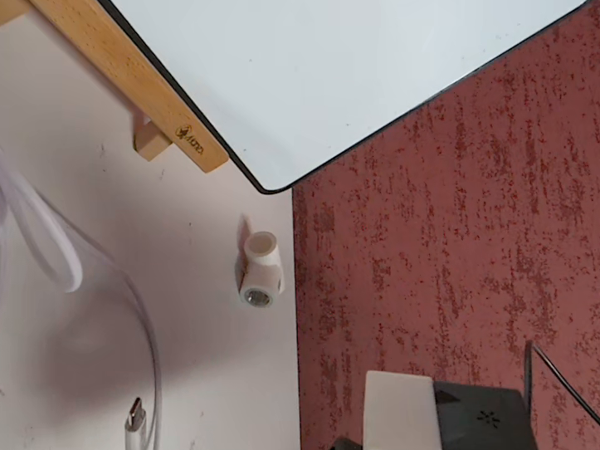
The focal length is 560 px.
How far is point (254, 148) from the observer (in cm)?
42.2

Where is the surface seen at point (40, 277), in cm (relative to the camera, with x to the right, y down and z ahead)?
(-13.7, 2.6, 27.5)

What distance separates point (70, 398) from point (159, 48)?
0.19 meters

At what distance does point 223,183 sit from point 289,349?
0.28 meters

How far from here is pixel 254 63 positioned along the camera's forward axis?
0.34m

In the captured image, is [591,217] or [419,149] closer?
[591,217]

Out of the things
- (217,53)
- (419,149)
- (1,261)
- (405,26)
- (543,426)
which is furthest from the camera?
(419,149)

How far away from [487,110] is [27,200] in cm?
69.6

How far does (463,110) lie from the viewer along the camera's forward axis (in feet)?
2.73

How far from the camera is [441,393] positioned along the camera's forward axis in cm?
19.1

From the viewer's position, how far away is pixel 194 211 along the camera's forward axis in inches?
18.68

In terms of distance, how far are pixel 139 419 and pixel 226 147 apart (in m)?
0.19

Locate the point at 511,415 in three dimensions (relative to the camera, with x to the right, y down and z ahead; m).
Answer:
(0.060, 0.053, 0.185)

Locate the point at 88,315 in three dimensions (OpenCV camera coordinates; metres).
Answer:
(-0.126, 0.050, 0.316)

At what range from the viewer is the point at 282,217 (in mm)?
752

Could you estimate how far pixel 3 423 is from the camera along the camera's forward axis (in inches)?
9.63

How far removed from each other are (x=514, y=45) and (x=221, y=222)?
0.28m

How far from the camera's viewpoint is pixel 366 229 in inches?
33.40

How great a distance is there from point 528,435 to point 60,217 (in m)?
0.23

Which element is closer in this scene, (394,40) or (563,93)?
(394,40)

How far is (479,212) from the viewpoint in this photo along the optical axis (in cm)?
81.6

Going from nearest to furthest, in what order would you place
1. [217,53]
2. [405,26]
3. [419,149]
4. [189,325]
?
[217,53], [405,26], [189,325], [419,149]

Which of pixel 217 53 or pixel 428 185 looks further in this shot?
pixel 428 185
